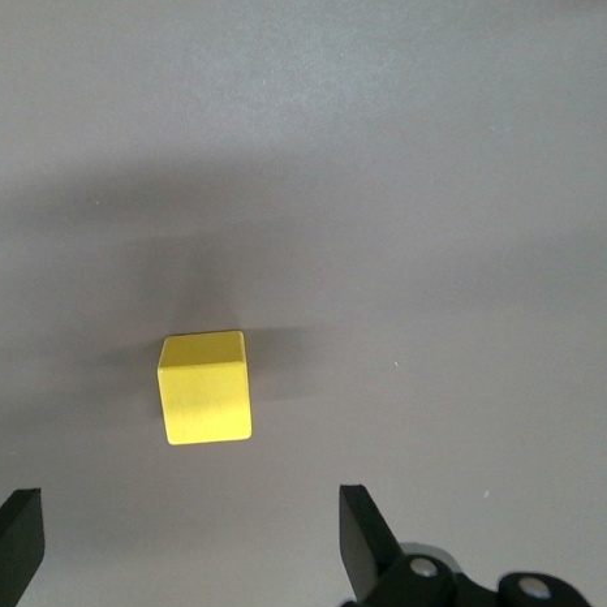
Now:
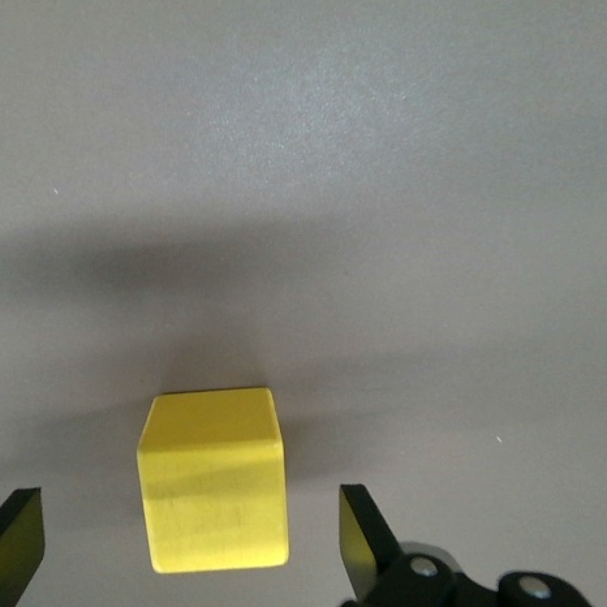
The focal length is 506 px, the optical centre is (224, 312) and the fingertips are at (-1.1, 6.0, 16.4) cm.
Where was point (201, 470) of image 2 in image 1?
[197, 381]
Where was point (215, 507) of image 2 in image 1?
[206, 404]
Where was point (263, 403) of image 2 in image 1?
[237, 340]
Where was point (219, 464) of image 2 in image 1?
[208, 378]
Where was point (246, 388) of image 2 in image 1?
[227, 331]
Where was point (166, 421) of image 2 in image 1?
[174, 352]
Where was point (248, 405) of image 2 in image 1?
[227, 342]
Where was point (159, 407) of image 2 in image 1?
[169, 342]
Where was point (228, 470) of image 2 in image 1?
[214, 382]
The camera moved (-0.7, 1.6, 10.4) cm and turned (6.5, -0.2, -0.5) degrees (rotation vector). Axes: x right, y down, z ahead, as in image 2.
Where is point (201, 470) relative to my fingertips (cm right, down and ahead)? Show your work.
Match in image 1: (197, 381)
Lens distortion: small
Corrected for the turn = (197, 381) rotated by (-6.5, 0.2, 0.5) degrees = (197, 440)
Shift in y = 440 − 470 = -30 px
Pixels from centre = 440 − 312 = 128 px
Depth = (focal length × move down − pixels from centre × move ahead) / shift = (506 × 1.6 − 128 × 10.4) / (-30) = (809.6 − 1331.2) / (-30) = -521.6 / (-30) = 17.4 cm
Right of the camera = (x − centre x) × depth / focal length = (201 − 224) × 17.4 / 506 = -0.8 cm
Down from the camera = (y − centre y) × depth / focal length = (470 − 312) × 17.4 / 506 = 5.4 cm
Offset = (right, down, depth) − fingertips = (-0.8, 5.4, 17.4) − (-1.1, 6.0, 16.4) = (0.3, -0.6, 1.0) cm
Would closing now pinch that exact spot? maybe
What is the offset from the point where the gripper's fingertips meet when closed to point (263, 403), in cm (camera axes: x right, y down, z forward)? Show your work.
Match in image 1: (237, 340)
Lens distortion: small
Corrected for the turn = (237, 340) rotated by (-6.5, 0.2, 0.5) degrees = (238, 398)
Shift in x = 238 − 263 = -25 px
Pixels from centre = 238 − 224 = 14 px
Depth = (focal length × move right − pixels from centre × move ahead) / shift = (506 × (-0.7) − 14 × 10.4) / (-25) = (-354.2 − 145.6) / (-25) = -499.8 / (-25) = 20.0 cm
Right of the camera = (x − centre x) × depth / focal length = (263 − 224) × 20.0 / 506 = 1.5 cm
Down from the camera = (y − centre y) × depth / focal length = (403 − 312) × 20.0 / 506 = 3.6 cm
Offset = (right, down, depth) − fingertips = (1.5, 3.6, 20.0) − (-1.1, 6.0, 16.4) = (2.6, -2.4, 3.6) cm
Would closing now pinch that exact spot? no
